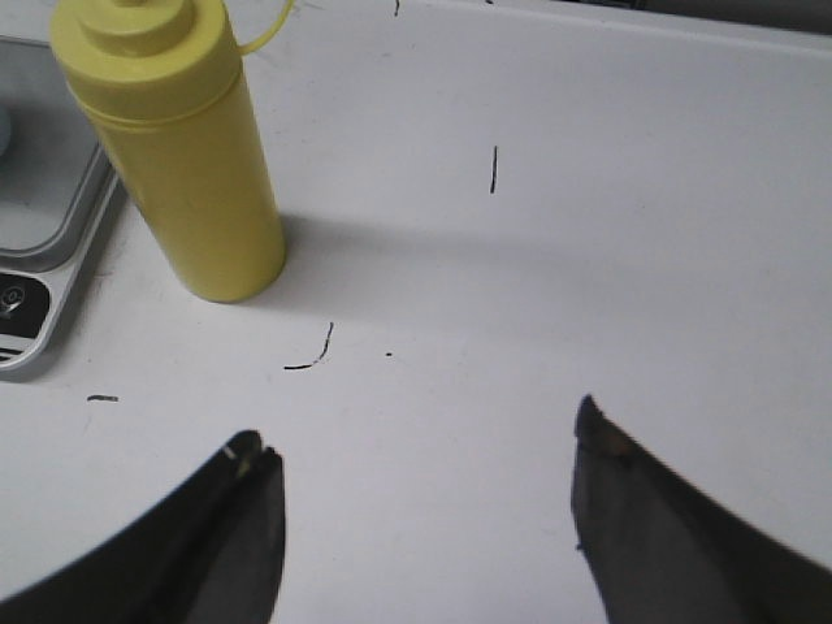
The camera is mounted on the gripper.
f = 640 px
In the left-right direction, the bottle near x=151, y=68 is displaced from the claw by 9.2 cm to the left.
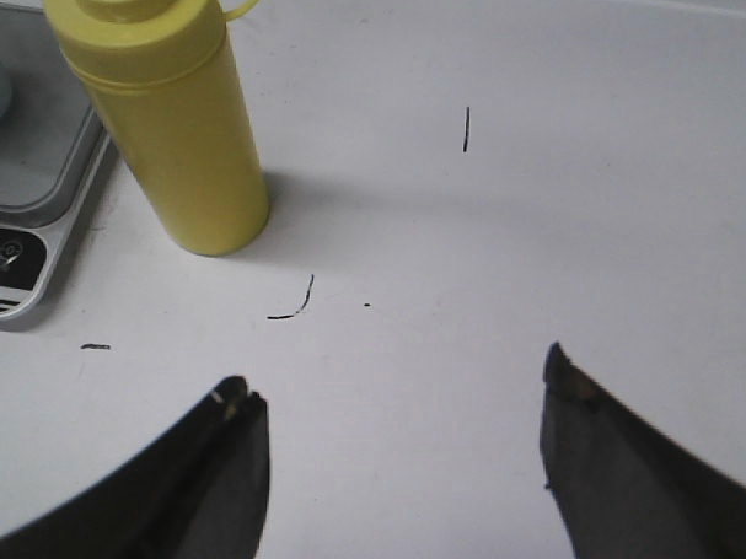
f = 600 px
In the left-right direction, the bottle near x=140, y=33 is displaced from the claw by 9.3 cm to the left.
